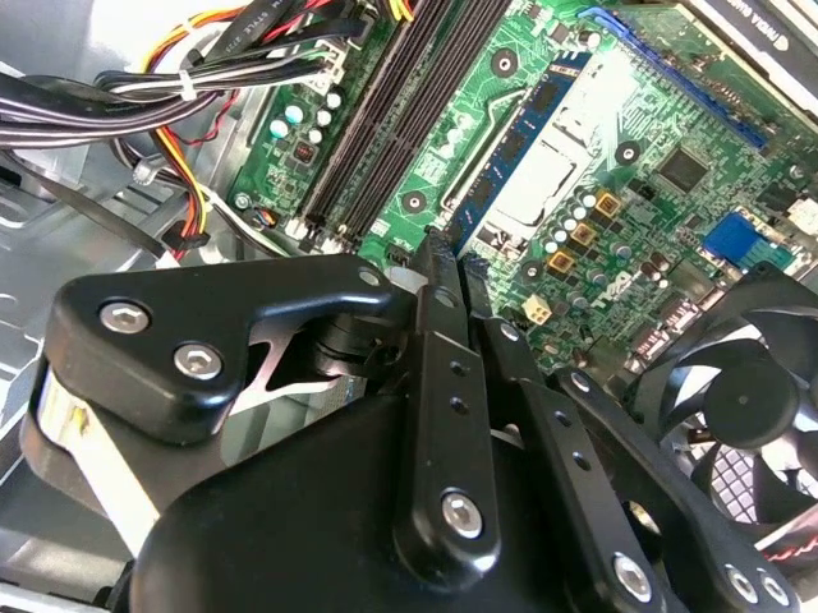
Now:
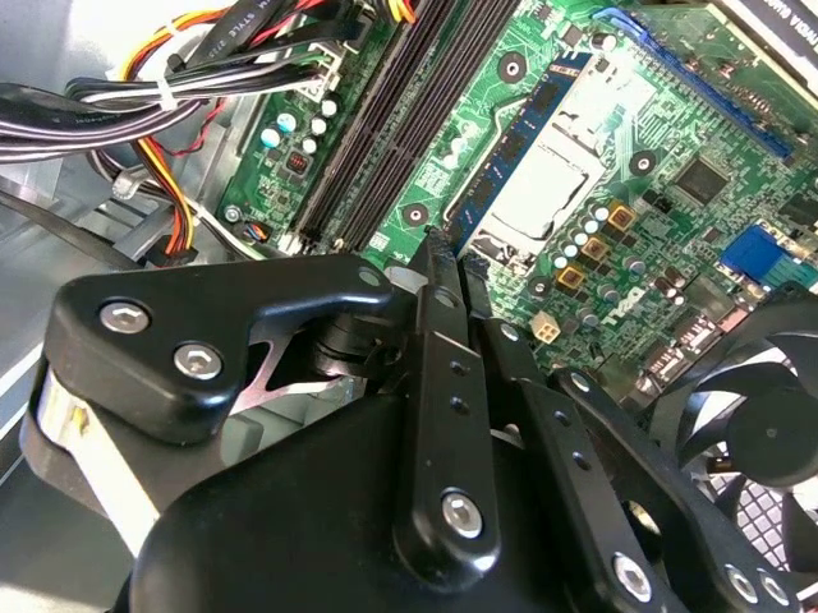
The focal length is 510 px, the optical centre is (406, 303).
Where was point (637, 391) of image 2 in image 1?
[624, 370]
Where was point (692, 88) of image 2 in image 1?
[672, 82]
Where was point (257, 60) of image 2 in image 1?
[269, 55]
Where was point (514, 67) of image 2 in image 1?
[506, 62]
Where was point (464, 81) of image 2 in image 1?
[459, 75]
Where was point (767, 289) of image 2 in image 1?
[745, 271]
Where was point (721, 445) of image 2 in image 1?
[700, 416]
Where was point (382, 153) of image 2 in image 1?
[383, 144]
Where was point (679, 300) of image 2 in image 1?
[663, 283]
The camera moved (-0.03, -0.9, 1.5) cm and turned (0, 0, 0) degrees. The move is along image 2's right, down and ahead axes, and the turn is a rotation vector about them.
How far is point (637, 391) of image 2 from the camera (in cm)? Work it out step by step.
Same point in image 1: (624, 370)
Lens distortion: small
Corrected for the turn = (624, 370) rotated by (0, 0, 0) degrees = (624, 370)
Shift in y = 370 - 391 = -21 px
Pixels from centre = 370 - 303 = 67 px
Depth = (focal length * move down - pixels from centre * move ahead) / shift = (510 * (-0.9) - 67 * 1.5) / (-21) = (-459 - 100.5) / (-21) = -559.5 / (-21) = 26.6 cm
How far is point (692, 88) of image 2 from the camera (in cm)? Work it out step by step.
Same point in image 1: (672, 82)
Lens distortion: small
Corrected for the turn = (672, 82) rotated by (0, 0, 0) degrees = (672, 82)
Shift in x = 672 - 692 = -20 px
Pixels from centre = 672 - 406 = 266 px
Depth = (focal length * move right - pixels from centre * move ahead) / shift = (510 * (-0.03) - 266 * 1.5) / (-20) = (-15.3 - 399) / (-20) = -414.3 / (-20) = 20.7 cm
